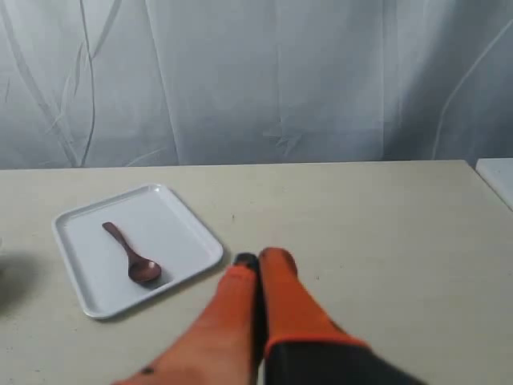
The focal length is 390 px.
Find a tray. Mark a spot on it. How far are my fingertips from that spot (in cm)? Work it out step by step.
Where the fingertips would meet: at (260, 286), depth ≈ 12.0 cm
Tray: at (161, 228), depth ≈ 63.0 cm
Ahead = object depth - fingertip depth = 63.0 - 12.0 = 51.0 cm
Right of the fingertips ≈ -15.1 cm
Down from the fingertips ≈ 5.2 cm
Total distance = √(ahead² + right² + down²) = √(51.0² + (-15.1)² + 5.2²) = 53.4 cm
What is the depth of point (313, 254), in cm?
57.1
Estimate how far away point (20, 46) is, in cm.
81.8
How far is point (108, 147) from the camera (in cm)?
92.5
